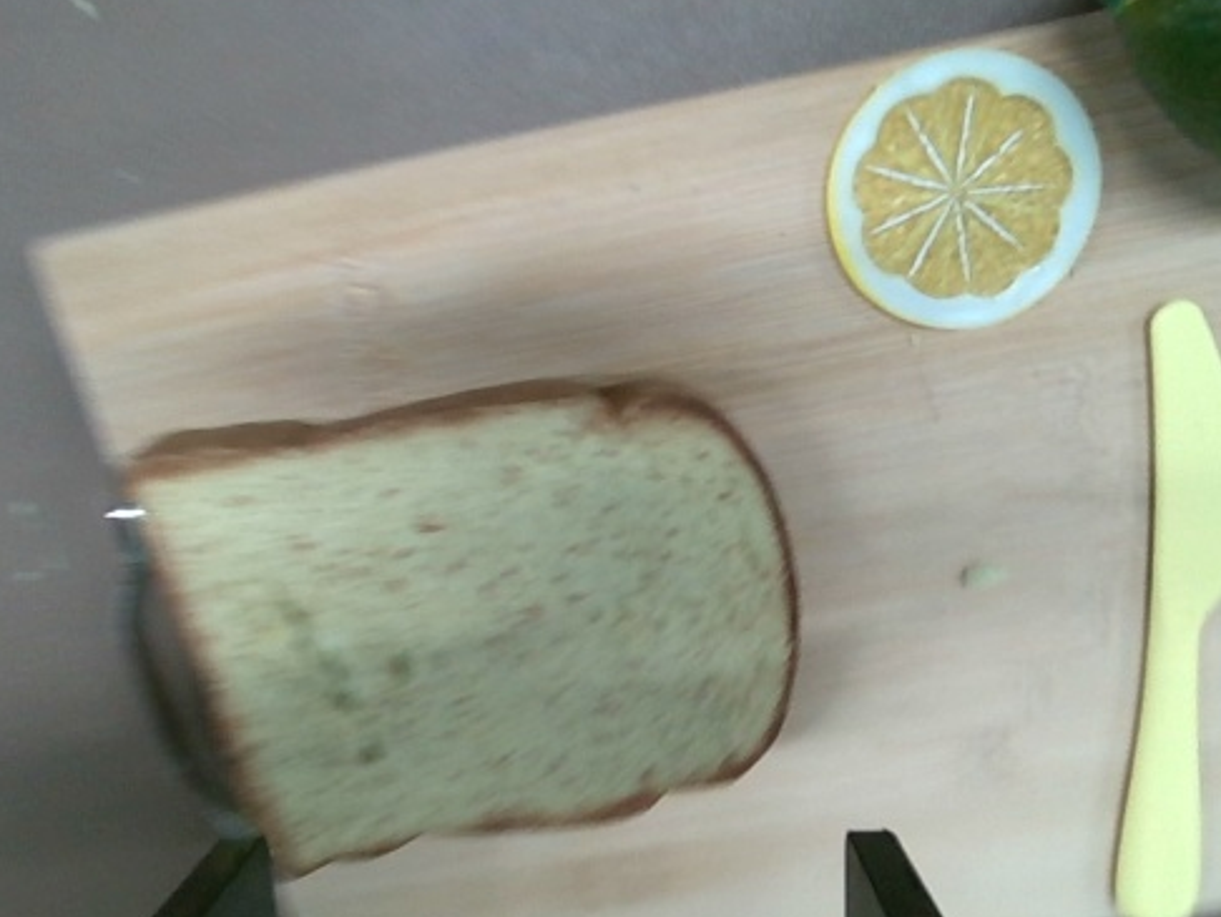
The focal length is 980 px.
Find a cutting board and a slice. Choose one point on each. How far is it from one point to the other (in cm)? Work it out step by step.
Cutting board: at (958, 476), depth: about 23.4 cm
Slice: at (501, 609), depth: about 23.1 cm
Gap across the image: about 11.4 cm
Depth gap = 23.4 - 23.1 = 0.3 cm
Total distance = sqrt(gap across the image^2 + depth gap^2) = sqrt(11.4^2 + 0.3^2) = 11.4 cm
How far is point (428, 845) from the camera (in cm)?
26.9
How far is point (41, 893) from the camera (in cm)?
28.2
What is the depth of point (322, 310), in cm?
22.3
